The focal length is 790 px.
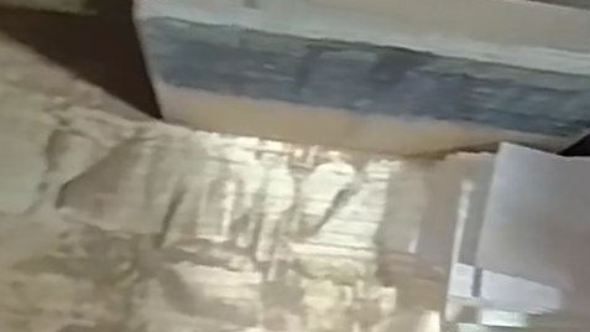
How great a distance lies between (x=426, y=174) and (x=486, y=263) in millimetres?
125

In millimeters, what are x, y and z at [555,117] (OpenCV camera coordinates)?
(199, -37, 602)

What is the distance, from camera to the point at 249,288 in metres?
0.71

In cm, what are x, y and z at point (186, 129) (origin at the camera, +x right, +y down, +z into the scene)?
(-9.9, -3.2, 73.9)

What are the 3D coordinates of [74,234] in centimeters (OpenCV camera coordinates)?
(-19.3, 6.2, 70.6)

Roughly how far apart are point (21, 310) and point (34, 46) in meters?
0.25

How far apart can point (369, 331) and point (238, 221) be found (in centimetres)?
15.6

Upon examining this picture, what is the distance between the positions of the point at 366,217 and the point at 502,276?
0.478 ft

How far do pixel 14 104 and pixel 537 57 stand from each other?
1.528 feet

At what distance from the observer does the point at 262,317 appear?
0.70 meters

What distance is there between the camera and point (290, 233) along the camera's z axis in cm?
72.3

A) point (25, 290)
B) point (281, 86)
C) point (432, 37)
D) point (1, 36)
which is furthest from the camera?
point (1, 36)

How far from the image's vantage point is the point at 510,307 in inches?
25.43

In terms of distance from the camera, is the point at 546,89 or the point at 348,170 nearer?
the point at 546,89

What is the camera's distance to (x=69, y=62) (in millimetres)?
778

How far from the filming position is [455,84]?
22.60 inches

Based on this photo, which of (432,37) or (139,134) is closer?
(432,37)

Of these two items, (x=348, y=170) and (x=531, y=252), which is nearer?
(x=531, y=252)

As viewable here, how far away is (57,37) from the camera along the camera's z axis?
770 mm

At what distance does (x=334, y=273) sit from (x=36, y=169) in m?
0.28

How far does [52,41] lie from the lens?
0.77 m

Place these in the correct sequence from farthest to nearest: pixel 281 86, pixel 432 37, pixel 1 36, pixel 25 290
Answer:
1. pixel 1 36
2. pixel 25 290
3. pixel 281 86
4. pixel 432 37

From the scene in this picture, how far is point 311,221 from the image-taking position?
72.7 cm
